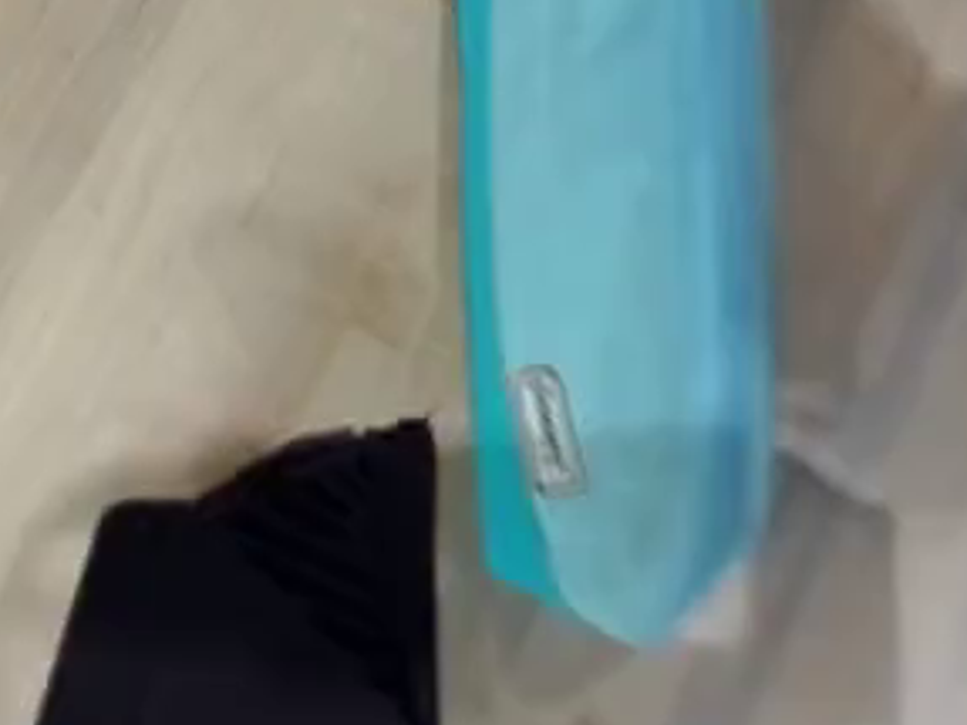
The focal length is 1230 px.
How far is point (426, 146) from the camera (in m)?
0.37
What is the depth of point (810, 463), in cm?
36.2
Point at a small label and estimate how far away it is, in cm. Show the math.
Pixel: (550, 433)
Endpoints: (532, 366), (560, 498)
Span in the image = sqrt((560 - 532)^2 + (498 - 366)^2) = 135 px
Real span ≈ 3.5 cm
Distance from the camera = focal length * real span / span in the image = 1230 * 3.5 / 135 = 31.9 cm
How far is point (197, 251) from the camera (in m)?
0.36
